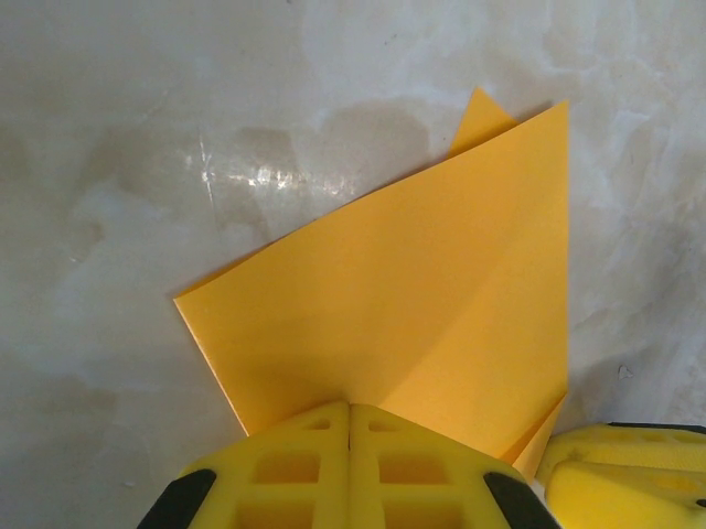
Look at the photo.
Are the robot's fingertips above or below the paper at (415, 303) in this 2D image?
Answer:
In the 2D image, the robot's fingertips are below the paper at (415, 303).
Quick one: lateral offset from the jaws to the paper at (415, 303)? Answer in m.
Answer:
To line the gripper up with the paper at (415, 303), it needs to move 0.014 m to the right.
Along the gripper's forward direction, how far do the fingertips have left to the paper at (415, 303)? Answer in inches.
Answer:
The forward offset of the paper at (415, 303) from the gripper's fingertips along the tool axis is 0.5 in.
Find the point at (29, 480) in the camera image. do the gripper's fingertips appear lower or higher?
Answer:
The gripper's fingertips are higher in the camera image.
